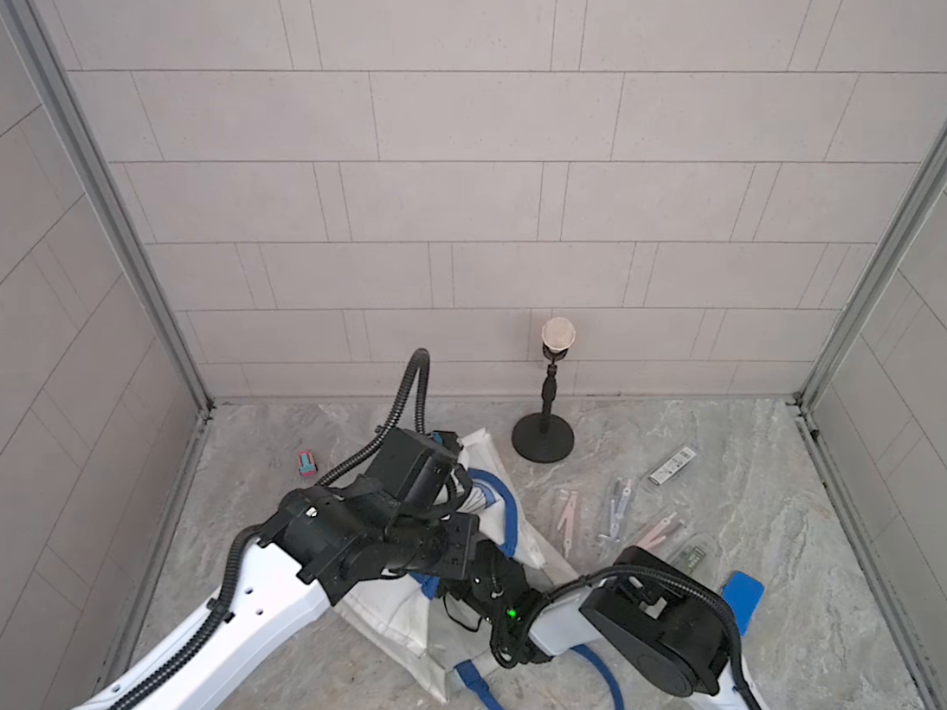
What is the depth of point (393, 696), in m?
0.863
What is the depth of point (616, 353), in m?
1.180
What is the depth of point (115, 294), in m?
0.956
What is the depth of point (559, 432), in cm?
116.7
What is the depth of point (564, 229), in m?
0.998
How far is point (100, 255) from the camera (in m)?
0.955
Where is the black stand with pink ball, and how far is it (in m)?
(545, 435), 1.152 m
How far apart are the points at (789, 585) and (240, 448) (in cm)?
94.2
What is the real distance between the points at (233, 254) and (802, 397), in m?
1.068
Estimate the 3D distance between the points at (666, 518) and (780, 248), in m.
0.469
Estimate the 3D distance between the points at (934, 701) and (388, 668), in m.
0.771
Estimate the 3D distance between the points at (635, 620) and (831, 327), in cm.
80.9
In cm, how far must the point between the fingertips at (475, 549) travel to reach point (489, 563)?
6.1
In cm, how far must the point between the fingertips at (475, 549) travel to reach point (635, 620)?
20.4
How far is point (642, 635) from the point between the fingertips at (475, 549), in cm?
21.6
